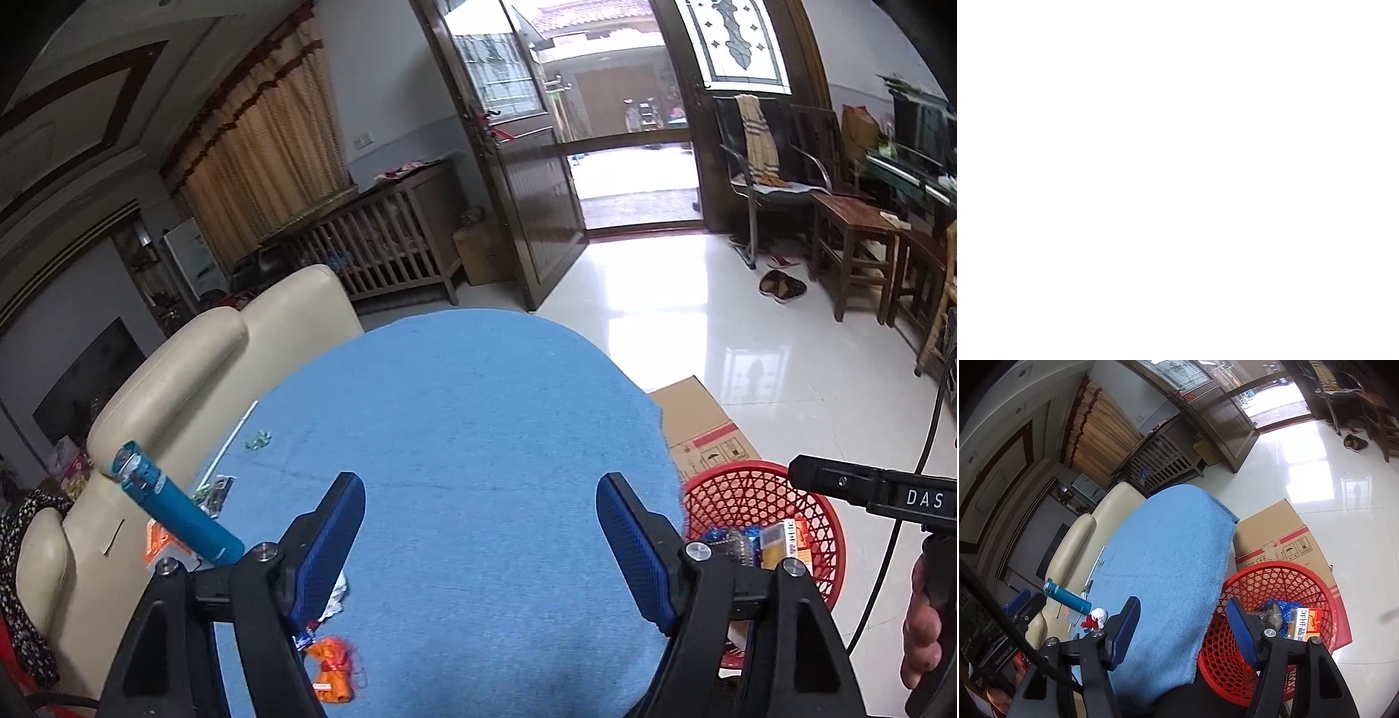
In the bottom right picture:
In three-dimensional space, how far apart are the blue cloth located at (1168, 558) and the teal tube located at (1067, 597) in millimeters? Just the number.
482
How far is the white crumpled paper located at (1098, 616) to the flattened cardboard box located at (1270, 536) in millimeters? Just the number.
563
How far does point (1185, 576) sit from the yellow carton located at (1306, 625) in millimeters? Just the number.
240
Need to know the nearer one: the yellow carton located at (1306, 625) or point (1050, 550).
yellow carton located at (1306, 625)
